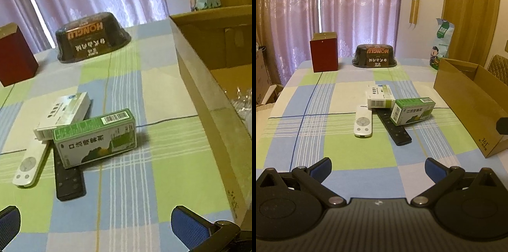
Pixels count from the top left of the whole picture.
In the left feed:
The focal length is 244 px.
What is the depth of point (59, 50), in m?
0.641
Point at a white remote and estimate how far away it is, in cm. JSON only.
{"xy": [30, 164], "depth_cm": 39.6}
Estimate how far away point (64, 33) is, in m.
0.589
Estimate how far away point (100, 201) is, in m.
0.321
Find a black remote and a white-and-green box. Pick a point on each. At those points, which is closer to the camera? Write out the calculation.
Black remote: at (69, 180), depth ≈ 34.8 cm
White-and-green box: at (65, 115), depth ≈ 41.1 cm
Comparison: 34.8 < 41.1
Closer: black remote
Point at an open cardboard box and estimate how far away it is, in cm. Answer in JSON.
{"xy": [218, 120], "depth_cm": 23.7}
